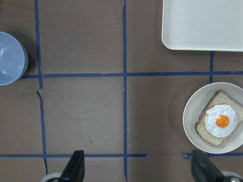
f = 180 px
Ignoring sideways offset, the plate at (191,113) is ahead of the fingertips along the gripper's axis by 33.5 cm.
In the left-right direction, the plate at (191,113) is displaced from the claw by 17.9 cm right.
